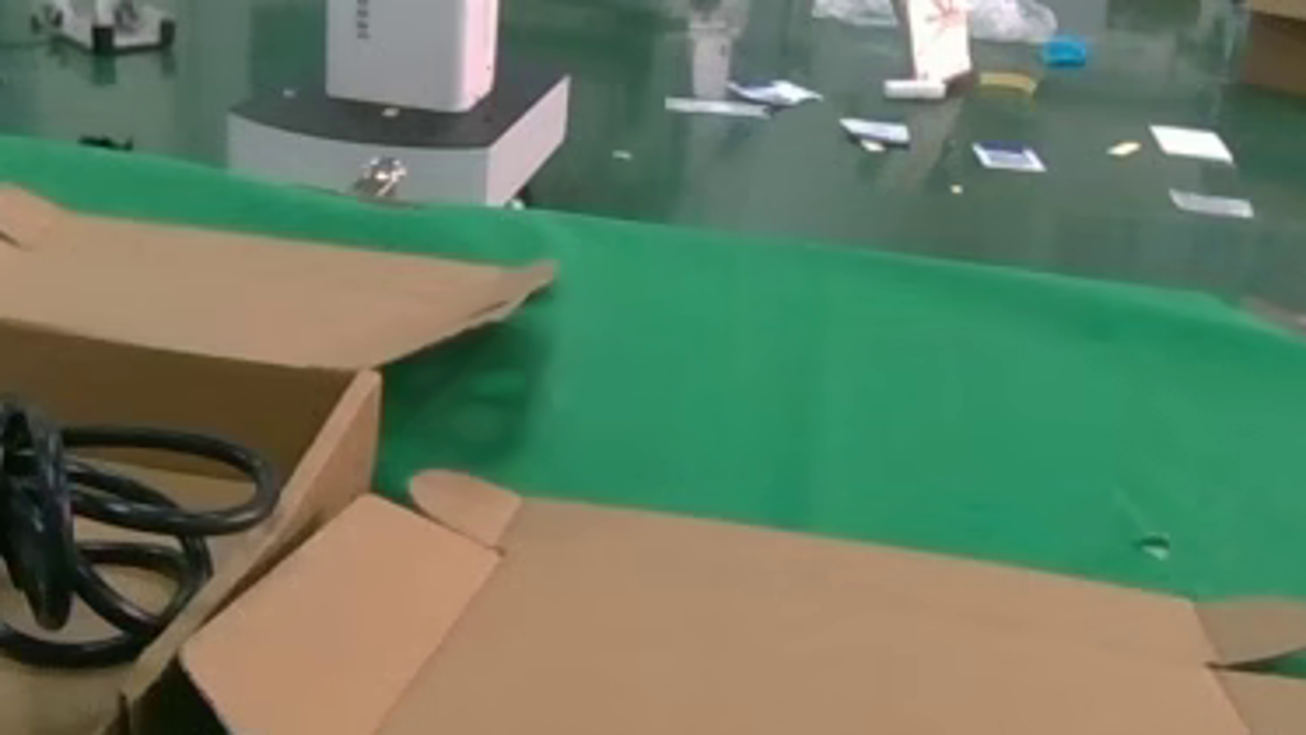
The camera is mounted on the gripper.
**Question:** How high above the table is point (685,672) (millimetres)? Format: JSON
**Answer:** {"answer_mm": 27}

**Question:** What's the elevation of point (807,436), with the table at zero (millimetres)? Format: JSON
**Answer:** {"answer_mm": 0}

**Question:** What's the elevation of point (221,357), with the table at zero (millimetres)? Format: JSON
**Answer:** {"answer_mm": 47}

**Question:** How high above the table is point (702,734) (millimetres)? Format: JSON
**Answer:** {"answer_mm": 34}

